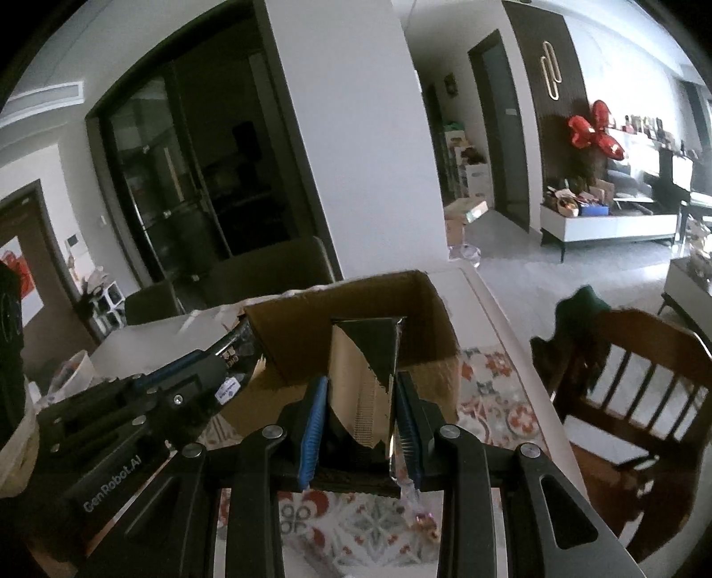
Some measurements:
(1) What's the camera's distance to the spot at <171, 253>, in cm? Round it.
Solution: The distance from the camera to the spot at <171, 253> is 161 cm.
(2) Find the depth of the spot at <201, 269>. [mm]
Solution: In camera coordinates, the spot at <201, 269> has a depth of 1681 mm.
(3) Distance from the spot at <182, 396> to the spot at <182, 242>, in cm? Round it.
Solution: The distance of the spot at <182, 242> from the spot at <182, 396> is about 191 cm.
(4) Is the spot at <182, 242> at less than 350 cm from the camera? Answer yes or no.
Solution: Yes.
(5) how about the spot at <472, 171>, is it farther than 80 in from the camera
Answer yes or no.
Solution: Yes.
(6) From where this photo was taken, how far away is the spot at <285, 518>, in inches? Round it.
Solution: The spot at <285, 518> is at a depth of 9 in.
